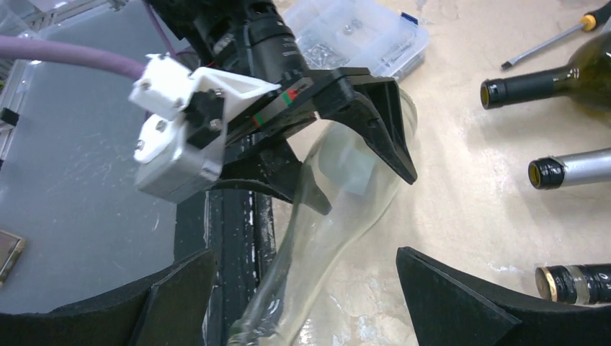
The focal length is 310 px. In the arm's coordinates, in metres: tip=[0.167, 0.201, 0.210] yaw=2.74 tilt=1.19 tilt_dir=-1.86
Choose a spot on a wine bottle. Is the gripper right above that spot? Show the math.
Wine bottle: at (578, 81)
Spot straight below the gripper: (362, 291)
Error right in the image ≈ 0.222 m
Error up in the image ≈ 0.169 m
Image right, in the arm's axes = (cos(yaw), sin(yaw)) = (cos(2.74), sin(2.74)) = (-0.920, 0.391)
Image up, in the arm's axes = (-sin(yaw), cos(yaw)) = (-0.391, -0.920)
Move = error right × image right + error up × image up = 0.222 × (-0.920, 0.391) + 0.169 × (-0.391, -0.920) = (-0.270, -0.069) m
Goal = tip + move = (0.167, 0.201) + (-0.270, -0.069) = (-0.103, 0.132) m
Distance to move = √((-0.270)² + (-0.069)²) = 0.279 m
Lined up (within 0.02 m)? 0.279 ≥ 0.02, so no
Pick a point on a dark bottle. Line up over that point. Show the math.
Dark bottle: at (569, 284)
Spot straight below the gripper: (362, 291)
Error right in the image ≈ 0.162 m
Error up in the image ≈ -0.007 m (as if seen from straight overhead; perspective puts the point's pixel above the landing spot)
Image right, in the arm's axes = (cos(yaw), sin(yaw)) = (cos(2.74), sin(2.74)) = (-0.920, 0.391)
Image up, in the arm's axes = (-sin(yaw), cos(yaw)) = (-0.391, -0.920)
Move = error right × image right + error up × image up = 0.162 × (-0.920, 0.391) + (-0.007) × (-0.391, -0.920) = (-0.146, 0.070) m
Goal = tip + move = (0.167, 0.201) + (-0.146, 0.070) = (0.021, 0.271) m
Distance to move = √((-0.146)² + 0.070²) = 0.162 m
Lined up to begin with (within 0.02 m)? 0.162 ≥ 0.02, so no
